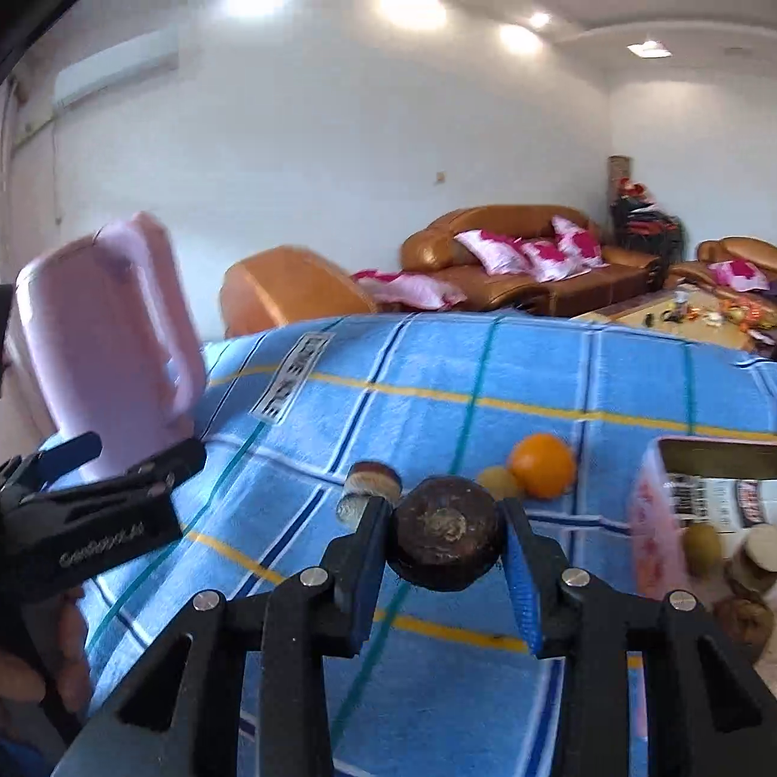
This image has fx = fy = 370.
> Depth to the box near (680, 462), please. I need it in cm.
18 centimetres or so.
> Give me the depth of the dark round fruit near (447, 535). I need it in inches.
Its depth is about 4 inches.
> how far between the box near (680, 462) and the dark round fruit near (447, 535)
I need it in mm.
I'd say 163 millimetres.
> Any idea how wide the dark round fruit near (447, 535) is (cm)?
Close to 3 centimetres.
